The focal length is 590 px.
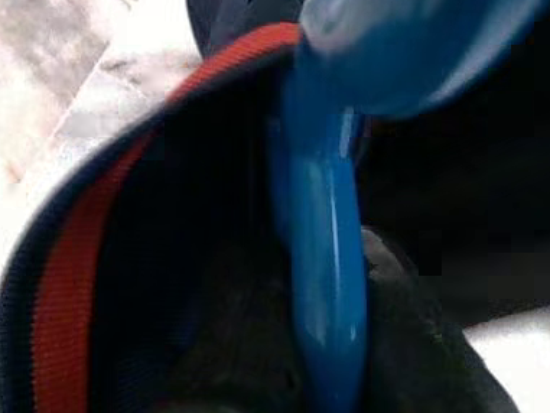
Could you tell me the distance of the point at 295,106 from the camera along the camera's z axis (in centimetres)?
6.7

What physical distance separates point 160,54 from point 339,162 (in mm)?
672

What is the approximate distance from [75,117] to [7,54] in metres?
0.126

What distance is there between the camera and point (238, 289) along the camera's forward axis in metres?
0.066

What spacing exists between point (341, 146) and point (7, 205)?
68.7 cm

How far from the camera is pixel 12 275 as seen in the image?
77mm

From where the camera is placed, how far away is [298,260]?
6.6 centimetres

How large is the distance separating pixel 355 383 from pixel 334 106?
30 millimetres

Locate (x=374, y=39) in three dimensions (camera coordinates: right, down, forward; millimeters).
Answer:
(11, -19, 67)

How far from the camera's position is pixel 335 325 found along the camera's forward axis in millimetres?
63

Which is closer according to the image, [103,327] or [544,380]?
[103,327]

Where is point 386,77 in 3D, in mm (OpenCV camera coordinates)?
(13, -15, 68)

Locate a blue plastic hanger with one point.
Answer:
(326,223)

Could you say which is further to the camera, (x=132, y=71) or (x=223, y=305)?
(x=132, y=71)

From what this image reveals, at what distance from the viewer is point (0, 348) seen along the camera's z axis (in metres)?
0.077

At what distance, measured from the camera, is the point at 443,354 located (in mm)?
61

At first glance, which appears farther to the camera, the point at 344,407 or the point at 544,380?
the point at 544,380

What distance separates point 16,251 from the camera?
0.077 m
